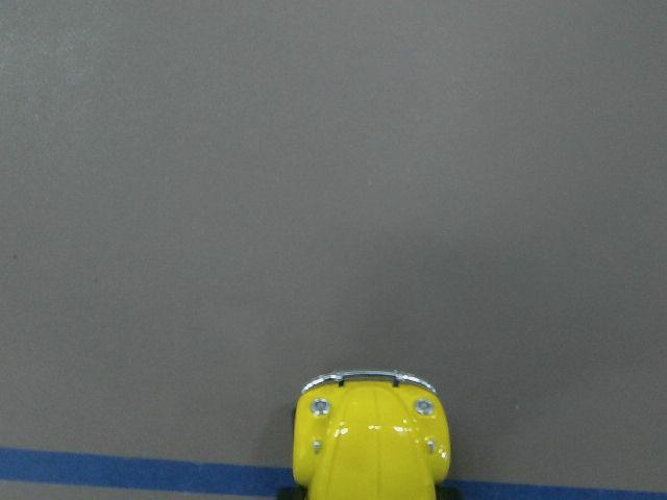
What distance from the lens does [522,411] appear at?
0.185 metres

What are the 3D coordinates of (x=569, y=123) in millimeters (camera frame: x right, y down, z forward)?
(102, -55, 208)

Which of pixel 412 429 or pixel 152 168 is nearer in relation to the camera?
pixel 412 429

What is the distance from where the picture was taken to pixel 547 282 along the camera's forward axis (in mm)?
195

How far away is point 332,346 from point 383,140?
0.084m

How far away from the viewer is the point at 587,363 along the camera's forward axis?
0.192m

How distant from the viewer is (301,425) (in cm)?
14.5

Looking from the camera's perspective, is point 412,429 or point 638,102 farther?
point 638,102

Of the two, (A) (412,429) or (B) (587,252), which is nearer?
(A) (412,429)

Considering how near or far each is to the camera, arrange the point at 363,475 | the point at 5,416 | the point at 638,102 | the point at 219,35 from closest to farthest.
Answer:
the point at 363,475 < the point at 5,416 < the point at 219,35 < the point at 638,102

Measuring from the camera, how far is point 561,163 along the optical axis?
20.4 cm

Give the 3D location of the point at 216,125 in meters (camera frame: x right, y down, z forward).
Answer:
(-0.045, -0.049, 0.185)

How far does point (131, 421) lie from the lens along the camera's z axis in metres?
0.165

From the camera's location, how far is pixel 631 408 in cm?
19.2

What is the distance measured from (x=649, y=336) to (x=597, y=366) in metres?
0.027

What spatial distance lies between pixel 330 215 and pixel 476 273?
62 millimetres

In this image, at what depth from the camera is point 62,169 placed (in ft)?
0.572

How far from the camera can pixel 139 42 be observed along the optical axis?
7.27 inches

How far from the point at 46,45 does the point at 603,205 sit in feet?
0.755

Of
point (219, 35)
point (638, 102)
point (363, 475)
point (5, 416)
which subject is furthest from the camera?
point (638, 102)

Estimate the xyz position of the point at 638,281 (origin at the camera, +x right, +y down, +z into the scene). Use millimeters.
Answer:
(127, 12, 201)

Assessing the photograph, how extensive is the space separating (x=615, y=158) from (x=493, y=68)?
0.066 meters

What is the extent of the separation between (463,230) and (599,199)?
0.064 meters
